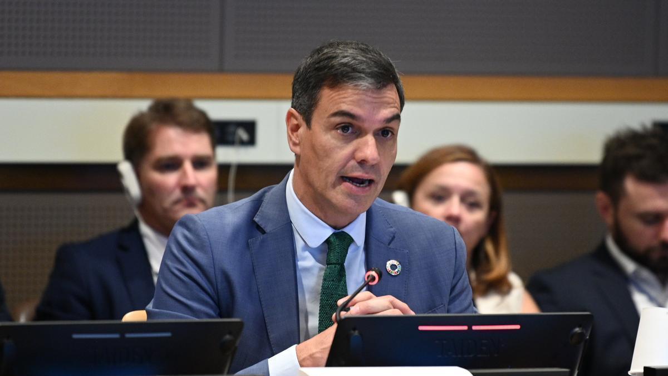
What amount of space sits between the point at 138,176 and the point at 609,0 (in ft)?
7.83

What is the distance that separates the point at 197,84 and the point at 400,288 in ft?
10.7

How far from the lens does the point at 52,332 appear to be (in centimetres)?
277

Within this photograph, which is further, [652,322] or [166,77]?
[166,77]

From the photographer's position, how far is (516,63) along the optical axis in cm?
745

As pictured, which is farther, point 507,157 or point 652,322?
point 507,157

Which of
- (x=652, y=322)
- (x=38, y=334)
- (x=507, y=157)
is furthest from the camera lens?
(x=507, y=157)

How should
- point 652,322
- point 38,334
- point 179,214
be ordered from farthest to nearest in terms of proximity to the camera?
1. point 179,214
2. point 652,322
3. point 38,334

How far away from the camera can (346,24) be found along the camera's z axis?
7254 millimetres

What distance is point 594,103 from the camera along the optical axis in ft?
24.7

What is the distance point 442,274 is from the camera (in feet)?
13.5

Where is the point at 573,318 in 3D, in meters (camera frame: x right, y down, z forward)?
(0.45, 0.25, 3.10)

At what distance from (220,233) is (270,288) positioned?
0.20 meters

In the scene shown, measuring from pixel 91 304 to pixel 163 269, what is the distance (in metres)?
2.12

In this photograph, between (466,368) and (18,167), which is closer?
(466,368)

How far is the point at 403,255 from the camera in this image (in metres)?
4.12

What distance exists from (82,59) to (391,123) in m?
3.43

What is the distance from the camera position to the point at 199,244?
12.8 ft

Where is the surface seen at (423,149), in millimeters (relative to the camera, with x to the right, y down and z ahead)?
(403, -176, 7426)

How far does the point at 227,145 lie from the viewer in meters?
7.20

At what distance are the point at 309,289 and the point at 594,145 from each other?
12.6 feet

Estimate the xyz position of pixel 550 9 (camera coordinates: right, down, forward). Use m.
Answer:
(0.99, -0.81, 7.48)

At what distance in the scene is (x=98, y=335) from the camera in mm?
2811
